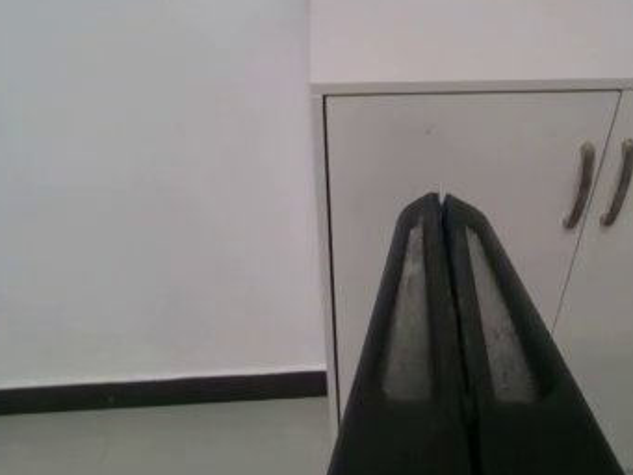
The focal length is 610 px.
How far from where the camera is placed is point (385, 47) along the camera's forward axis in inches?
22.47

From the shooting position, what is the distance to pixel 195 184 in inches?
37.86

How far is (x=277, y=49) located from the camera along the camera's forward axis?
825 millimetres

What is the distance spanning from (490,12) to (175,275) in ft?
2.24

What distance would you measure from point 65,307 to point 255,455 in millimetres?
449

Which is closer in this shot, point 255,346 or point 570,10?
point 570,10

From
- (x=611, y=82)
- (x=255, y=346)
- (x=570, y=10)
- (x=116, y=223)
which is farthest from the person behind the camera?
(x=255, y=346)

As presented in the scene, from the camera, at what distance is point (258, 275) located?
1.08 m

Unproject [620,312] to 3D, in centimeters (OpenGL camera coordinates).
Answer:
(38.4, -9.5, -72.3)

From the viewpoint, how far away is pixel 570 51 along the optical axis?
1.853 feet

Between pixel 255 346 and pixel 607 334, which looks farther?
pixel 255 346

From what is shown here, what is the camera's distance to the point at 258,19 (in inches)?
31.56

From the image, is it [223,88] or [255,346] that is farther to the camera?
[255,346]

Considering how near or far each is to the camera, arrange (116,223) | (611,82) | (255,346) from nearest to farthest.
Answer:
1. (611,82)
2. (116,223)
3. (255,346)

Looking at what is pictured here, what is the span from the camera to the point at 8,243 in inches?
40.56

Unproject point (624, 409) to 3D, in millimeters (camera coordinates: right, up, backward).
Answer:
(464, -259, -861)

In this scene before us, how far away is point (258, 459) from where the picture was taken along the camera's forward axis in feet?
3.94

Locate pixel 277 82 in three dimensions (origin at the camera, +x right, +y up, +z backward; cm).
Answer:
(-5.1, 21.4, -85.4)

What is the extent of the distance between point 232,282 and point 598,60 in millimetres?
729

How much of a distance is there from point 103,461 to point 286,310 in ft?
1.54

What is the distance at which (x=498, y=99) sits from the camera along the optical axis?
0.53m

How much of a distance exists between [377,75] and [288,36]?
1.087 ft

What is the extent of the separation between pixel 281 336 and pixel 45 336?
425 millimetres
